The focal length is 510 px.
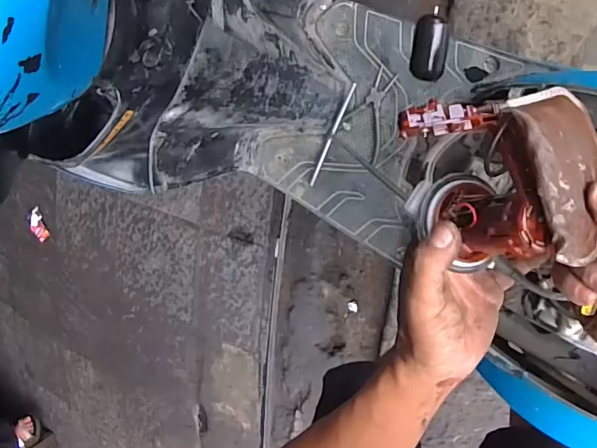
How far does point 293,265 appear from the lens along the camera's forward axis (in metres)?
1.232

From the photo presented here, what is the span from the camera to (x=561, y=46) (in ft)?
3.001

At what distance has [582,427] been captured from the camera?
451mm

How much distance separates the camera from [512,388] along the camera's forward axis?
50.4 cm

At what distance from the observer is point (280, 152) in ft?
3.017

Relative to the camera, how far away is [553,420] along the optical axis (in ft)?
1.551

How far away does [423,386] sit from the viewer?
337 millimetres

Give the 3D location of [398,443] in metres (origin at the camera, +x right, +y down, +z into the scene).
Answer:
(0.064, 0.169, 0.355)

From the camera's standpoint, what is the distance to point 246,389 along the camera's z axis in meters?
1.362

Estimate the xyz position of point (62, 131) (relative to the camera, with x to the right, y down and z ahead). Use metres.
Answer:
(-0.321, -0.102, 0.613)

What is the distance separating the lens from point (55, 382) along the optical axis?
5.725 ft
